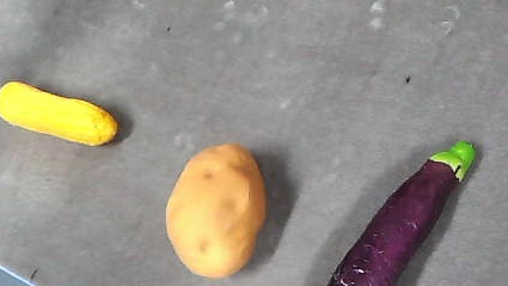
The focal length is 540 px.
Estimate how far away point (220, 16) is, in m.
0.47
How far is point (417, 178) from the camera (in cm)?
32.8
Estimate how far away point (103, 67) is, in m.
0.51
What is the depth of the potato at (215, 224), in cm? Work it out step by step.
Real size ~ 8.8 cm
Opposite edges: (215, 146), (215, 277)
Size in pixels = 277 - 146 = 131 px
Depth = focal length * real size / size in pixels = 540 * 8.8 / 131 = 36.3 cm
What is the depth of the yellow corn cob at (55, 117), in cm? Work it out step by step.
Real size ~ 3.2 cm
Opposite edges: (51, 133), (61, 97)
Size in pixels = sqrt((61 - 51)**2 + (133 - 97)**2) = 37 px
Depth = focal length * real size / size in pixels = 540 * 3.2 / 37 = 46.7 cm
